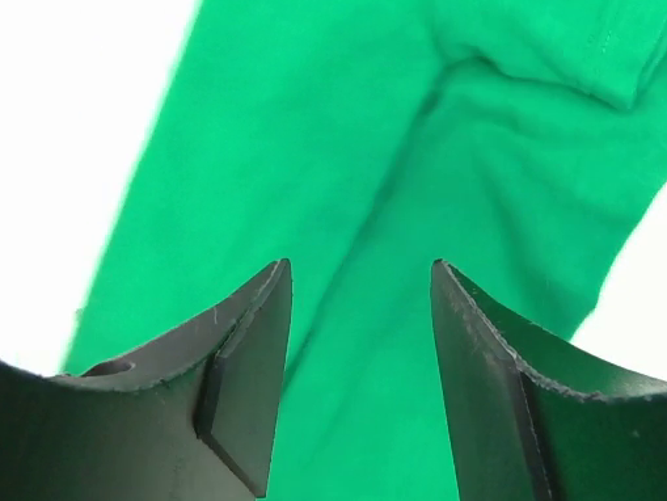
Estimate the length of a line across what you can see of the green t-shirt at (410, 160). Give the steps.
True size ≈ 21.9 cm
Edges: (179, 66), (620, 246)
Size in pixels = √((620 − 179)² + (246 − 66)²) = 476 px
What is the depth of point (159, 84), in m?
0.257
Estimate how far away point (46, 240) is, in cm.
28.2
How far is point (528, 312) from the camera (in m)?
0.227
